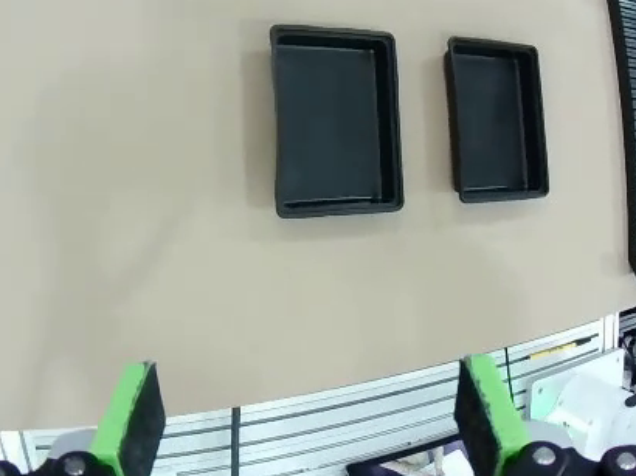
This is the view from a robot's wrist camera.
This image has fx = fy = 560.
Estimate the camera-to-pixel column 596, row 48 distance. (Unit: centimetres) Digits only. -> 71.4
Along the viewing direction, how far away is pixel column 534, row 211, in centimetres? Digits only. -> 68.5
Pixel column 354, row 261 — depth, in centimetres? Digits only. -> 60.0
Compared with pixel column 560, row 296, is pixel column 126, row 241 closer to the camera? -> Yes.
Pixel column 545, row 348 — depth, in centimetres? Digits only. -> 88.0
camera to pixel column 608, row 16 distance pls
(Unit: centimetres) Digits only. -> 72.2
